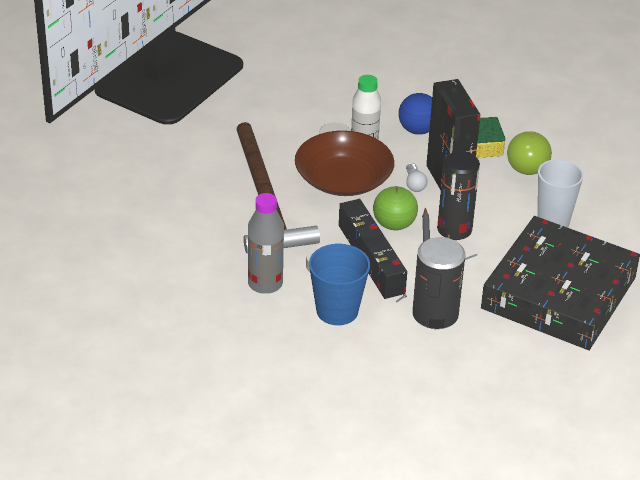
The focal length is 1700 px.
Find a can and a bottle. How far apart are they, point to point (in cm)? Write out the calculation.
Can: pixel (438, 283), depth ≈ 234.1 cm
Bottle: pixel (265, 246), depth ≈ 239.1 cm
Gap across the image ≈ 24.4 cm
Depth gap = 239.1 − 234.1 = 5.0 cm
Distance = √(gap across the image² + depth gap²) = √(24.4² + 5.0²) = 24.9 cm
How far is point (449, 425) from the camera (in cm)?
226.6
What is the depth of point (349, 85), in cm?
284.1
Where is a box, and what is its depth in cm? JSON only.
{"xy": [450, 125], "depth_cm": 253.8}
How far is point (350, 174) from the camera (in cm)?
265.6
